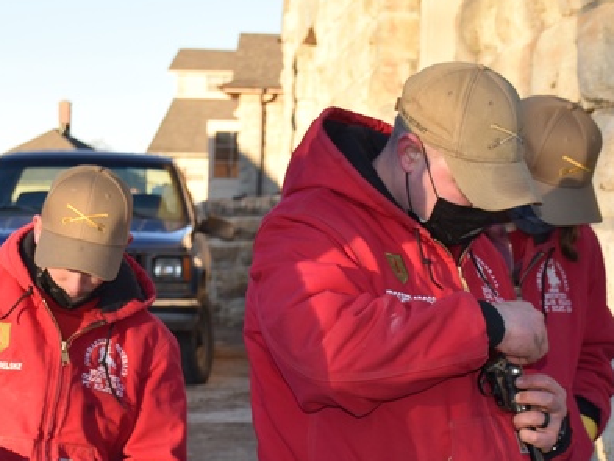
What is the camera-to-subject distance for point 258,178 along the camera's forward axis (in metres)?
23.4

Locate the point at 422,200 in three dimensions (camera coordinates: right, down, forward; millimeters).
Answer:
(234, -60, 3028)

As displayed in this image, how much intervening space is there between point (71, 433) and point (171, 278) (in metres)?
8.45

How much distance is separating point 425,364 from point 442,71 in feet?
2.15

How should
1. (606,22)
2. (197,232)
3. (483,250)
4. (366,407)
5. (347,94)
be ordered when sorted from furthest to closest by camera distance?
(197,232)
(347,94)
(606,22)
(483,250)
(366,407)

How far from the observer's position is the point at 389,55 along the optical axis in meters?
8.94

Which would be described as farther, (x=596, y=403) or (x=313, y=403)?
(x=596, y=403)

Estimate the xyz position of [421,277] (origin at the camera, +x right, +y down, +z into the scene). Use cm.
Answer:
(23, 10, 304)

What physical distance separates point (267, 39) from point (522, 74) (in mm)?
42851

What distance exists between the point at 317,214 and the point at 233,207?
45.4 feet

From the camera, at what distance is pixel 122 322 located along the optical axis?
3.68m

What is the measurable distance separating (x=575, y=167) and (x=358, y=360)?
1278 millimetres

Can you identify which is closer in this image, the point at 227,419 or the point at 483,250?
the point at 483,250

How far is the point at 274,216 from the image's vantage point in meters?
3.05

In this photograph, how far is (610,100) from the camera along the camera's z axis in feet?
14.9

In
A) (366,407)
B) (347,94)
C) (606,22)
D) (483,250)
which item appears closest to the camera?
(366,407)

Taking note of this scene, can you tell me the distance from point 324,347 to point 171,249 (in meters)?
9.29

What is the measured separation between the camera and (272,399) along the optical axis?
9.82ft

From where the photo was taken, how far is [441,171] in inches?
117

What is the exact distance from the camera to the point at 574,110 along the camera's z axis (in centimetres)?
394

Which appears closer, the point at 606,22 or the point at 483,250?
the point at 483,250

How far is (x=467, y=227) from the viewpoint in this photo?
121 inches

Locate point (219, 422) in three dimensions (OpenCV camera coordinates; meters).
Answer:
(-0.65, 1.45, 10.92)
